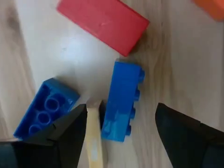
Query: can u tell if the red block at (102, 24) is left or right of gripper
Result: Left.
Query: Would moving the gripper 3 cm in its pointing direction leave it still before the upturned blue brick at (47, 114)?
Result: No.
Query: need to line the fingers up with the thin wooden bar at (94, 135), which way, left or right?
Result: Left.
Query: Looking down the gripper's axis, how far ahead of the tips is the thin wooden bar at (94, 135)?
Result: 12 mm.
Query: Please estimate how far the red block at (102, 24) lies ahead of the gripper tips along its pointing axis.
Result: 17 mm.
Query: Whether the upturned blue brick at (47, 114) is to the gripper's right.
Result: No.
